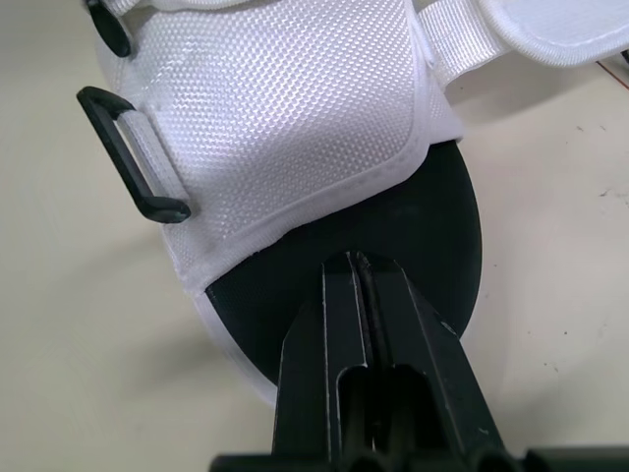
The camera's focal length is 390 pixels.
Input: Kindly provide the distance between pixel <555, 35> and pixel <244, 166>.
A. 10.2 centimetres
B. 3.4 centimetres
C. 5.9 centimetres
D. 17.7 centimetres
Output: A
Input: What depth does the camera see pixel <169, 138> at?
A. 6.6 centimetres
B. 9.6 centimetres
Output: B
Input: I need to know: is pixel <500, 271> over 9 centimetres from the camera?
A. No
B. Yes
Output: B
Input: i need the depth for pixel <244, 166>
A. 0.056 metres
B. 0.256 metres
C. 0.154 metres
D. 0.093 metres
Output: D
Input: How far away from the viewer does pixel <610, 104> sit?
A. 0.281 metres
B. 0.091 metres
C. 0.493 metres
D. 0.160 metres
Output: D
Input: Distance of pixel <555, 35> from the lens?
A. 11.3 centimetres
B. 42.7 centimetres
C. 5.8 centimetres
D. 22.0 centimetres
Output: A
